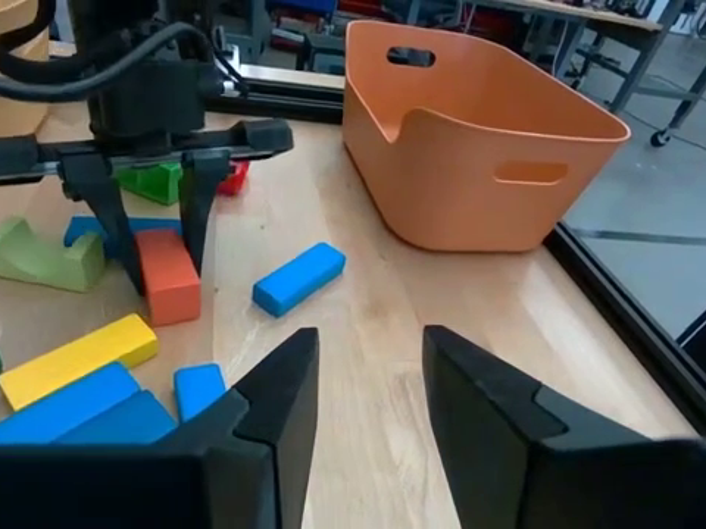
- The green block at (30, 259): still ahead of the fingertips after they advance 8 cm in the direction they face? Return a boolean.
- True
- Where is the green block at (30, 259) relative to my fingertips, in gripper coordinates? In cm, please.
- 19.1 cm left, 4.3 cm down and 17.8 cm forward.
